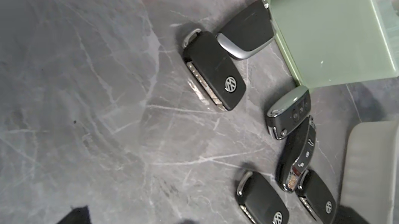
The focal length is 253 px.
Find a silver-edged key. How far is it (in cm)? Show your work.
Location: (245, 29)
Endpoints: (236, 14), (261, 49)
Size in pixels = sqrt((261 - 236)**2 + (49 - 14)**2) = 43 px
True size ~ 3.8 cm
Depth = focal length * true size / size in pixels = 253 * 3.8 / 43 = 22.4 cm
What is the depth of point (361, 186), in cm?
31.6
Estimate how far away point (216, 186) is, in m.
0.211
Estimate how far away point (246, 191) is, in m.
0.218
